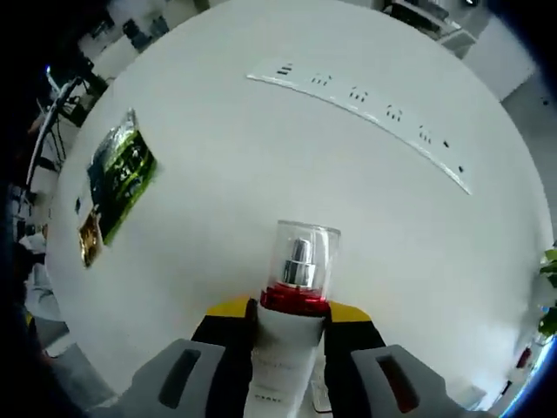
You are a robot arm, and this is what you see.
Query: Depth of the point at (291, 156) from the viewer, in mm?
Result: 140
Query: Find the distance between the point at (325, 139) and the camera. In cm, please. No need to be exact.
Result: 14
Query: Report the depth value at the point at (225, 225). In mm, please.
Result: 132
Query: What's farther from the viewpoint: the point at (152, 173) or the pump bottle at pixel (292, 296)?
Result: point at (152, 173)
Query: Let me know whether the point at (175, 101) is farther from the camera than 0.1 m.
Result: yes
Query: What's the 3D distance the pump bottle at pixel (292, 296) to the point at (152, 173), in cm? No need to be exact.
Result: 16
